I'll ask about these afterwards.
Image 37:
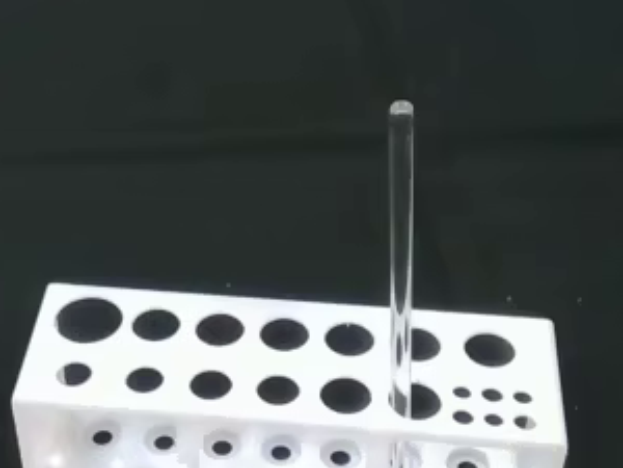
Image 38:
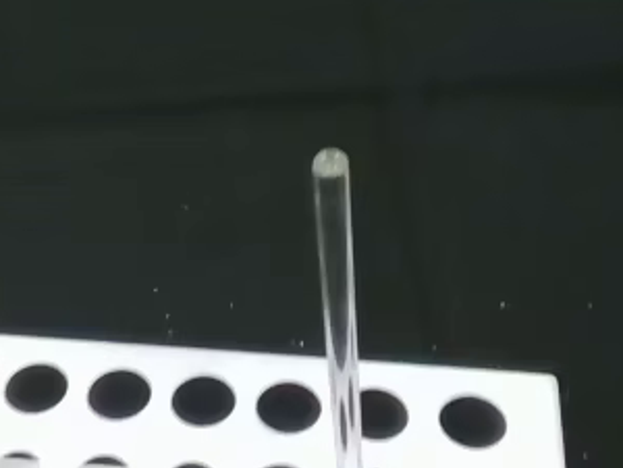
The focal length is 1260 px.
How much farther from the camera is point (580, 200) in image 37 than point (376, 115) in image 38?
120 mm
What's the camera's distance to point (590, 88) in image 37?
852 mm
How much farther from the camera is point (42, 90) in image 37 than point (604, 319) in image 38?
271 mm
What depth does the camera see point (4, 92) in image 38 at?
651 mm
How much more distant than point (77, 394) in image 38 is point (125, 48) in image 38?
260 mm
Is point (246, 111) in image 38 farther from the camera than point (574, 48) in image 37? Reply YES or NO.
NO
